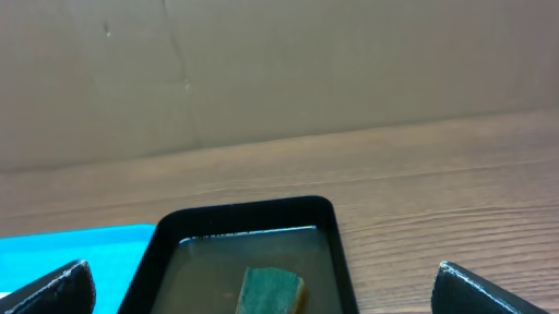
Prompt: farther from camera: the surface at column 539, row 253 or the surface at column 246, row 159?
Response: The surface at column 246, row 159

Prompt: What depth would a depth sensor at the camera report for the surface at column 431, row 253?
Response: Roughly 0.349 m

Prompt: How much distance lies between the surface at column 394, row 202 and the surface at column 150, row 266, point to point?
Response: Roughly 0.283 m

